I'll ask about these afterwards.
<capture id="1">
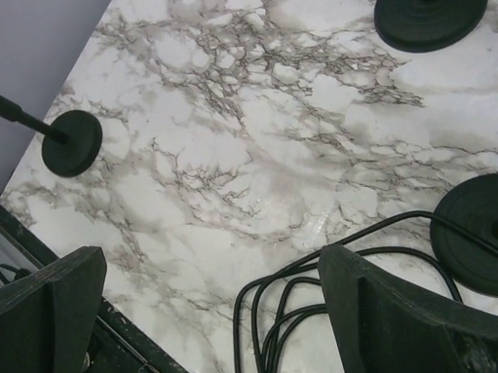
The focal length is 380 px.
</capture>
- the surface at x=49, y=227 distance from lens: 57 cm
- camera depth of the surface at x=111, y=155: 56 cm
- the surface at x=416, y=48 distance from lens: 43 cm
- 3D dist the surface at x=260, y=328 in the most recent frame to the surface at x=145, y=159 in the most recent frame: 28 cm
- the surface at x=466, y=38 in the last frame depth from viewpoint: 41 cm
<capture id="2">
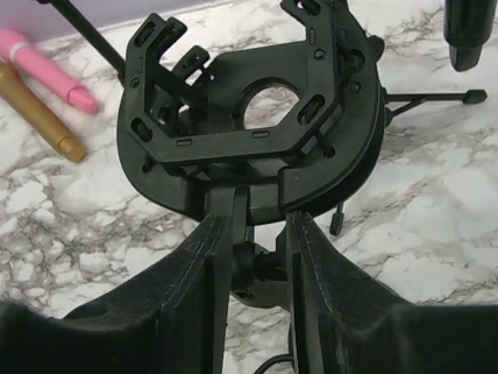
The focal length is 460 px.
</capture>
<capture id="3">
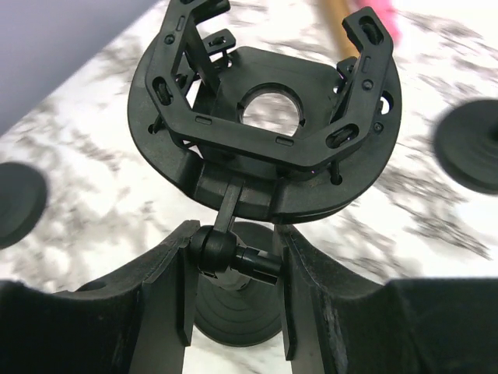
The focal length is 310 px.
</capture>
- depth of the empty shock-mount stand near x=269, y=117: 37 cm
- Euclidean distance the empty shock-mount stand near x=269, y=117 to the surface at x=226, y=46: 22 cm
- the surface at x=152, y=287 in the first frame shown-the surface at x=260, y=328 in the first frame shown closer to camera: the surface at x=260, y=328 in the first frame shown
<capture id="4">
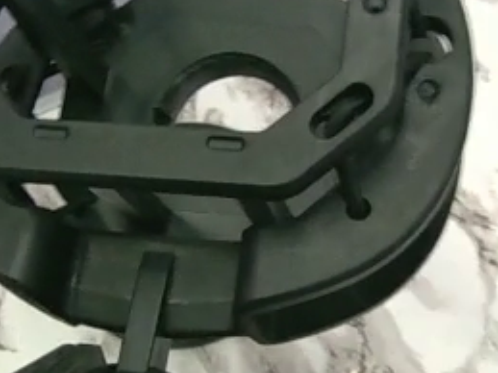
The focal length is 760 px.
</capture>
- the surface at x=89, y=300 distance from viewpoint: 14 cm
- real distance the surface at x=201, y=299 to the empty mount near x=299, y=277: 2 cm
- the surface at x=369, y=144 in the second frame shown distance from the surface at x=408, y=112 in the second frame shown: 33 cm
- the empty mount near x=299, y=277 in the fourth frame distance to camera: 13 cm
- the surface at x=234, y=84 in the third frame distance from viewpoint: 15 cm
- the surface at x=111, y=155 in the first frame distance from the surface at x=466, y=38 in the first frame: 47 cm
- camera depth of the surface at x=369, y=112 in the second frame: 15 cm
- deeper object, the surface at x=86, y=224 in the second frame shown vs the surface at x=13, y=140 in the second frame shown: the surface at x=13, y=140 in the second frame shown
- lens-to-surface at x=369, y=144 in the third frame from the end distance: 15 cm
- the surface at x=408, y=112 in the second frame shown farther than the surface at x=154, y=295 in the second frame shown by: 37 cm
